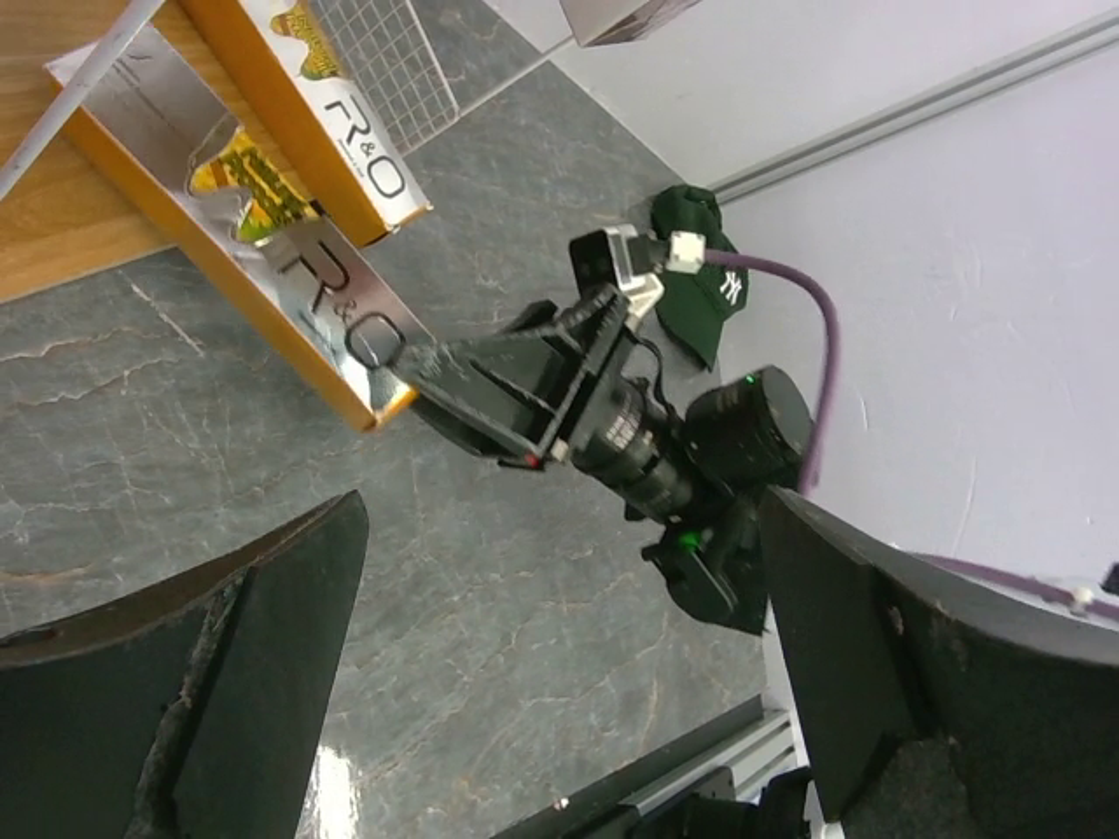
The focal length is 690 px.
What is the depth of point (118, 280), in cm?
32.6
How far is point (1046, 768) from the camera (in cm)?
6.1
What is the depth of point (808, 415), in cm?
38.0
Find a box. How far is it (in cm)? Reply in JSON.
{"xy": [152, 126], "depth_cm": 26.9}
